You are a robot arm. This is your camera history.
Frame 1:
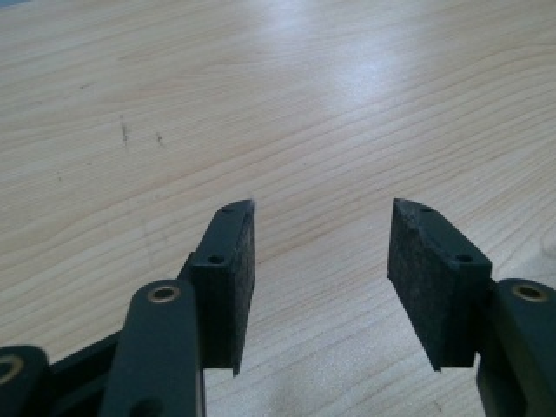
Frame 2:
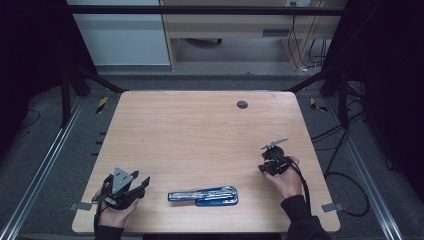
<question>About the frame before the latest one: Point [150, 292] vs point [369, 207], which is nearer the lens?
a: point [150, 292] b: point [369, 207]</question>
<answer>a</answer>
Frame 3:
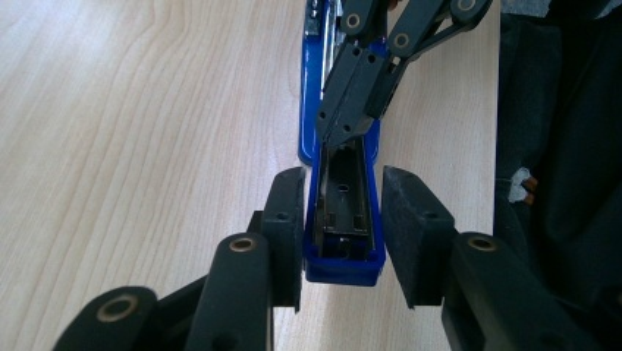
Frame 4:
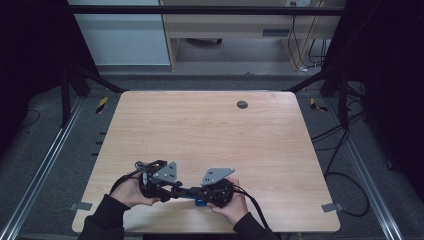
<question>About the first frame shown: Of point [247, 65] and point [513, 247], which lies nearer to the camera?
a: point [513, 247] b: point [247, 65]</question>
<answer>a</answer>
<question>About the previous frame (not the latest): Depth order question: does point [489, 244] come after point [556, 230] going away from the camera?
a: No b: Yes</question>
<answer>a</answer>
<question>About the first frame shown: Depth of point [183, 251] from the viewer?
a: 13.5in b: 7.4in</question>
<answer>b</answer>
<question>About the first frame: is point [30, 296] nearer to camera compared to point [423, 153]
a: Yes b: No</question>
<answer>a</answer>
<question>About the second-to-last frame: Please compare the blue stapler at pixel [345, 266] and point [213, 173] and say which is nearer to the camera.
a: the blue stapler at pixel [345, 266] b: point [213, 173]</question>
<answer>a</answer>
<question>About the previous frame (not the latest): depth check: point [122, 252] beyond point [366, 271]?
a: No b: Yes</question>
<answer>b</answer>
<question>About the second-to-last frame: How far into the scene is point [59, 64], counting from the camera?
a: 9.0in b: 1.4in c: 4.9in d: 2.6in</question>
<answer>a</answer>
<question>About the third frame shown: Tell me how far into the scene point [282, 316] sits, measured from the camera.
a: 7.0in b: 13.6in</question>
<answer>a</answer>
